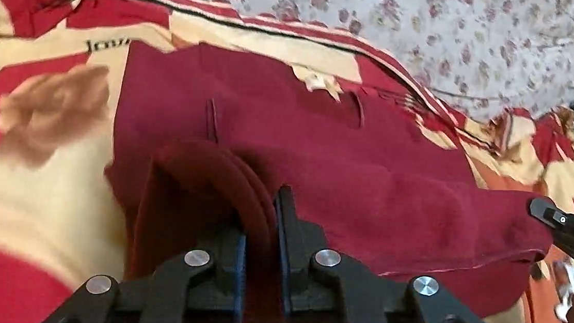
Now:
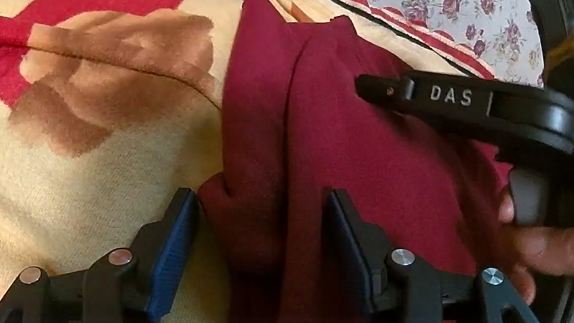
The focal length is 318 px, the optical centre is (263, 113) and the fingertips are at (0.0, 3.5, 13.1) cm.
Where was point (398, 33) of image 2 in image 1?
[272, 33]
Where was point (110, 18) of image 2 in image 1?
[45, 80]
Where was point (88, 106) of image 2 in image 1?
[41, 138]
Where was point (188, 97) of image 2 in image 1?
[95, 122]
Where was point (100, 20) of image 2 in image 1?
[39, 82]
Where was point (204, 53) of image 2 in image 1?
[103, 92]
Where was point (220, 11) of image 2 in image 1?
[116, 56]
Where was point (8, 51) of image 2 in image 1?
out of view
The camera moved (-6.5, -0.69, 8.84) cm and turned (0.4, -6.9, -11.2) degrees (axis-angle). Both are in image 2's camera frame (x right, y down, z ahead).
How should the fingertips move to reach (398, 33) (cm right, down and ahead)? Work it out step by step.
Match in image 1: (272, 33)
Lens distortion: too large to triangulate
Depth ~ 31.0 cm
Right of the camera ~ 14.4 cm
Down from the camera ~ -8.6 cm
From the fingertips = (right, down, depth) - fingertips = (14.4, -8.6, 31.0) - (0.0, 3.5, 13.1) = (14.4, -12.1, 17.9) cm
Would closing now pinch that exact spot? no
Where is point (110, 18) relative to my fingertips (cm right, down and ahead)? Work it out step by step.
Match in image 1: (45, 80)
Lens distortion: too large to triangulate
Depth ~ 16.5 cm
Right of the camera ~ -9.0 cm
Down from the camera ~ -5.6 cm
From the fingertips = (right, down, depth) - fingertips = (-9.0, -5.6, 16.5) - (0.0, 3.5, 13.1) = (-9.0, -9.1, 3.4) cm
Would closing now pinch that exact spot? no
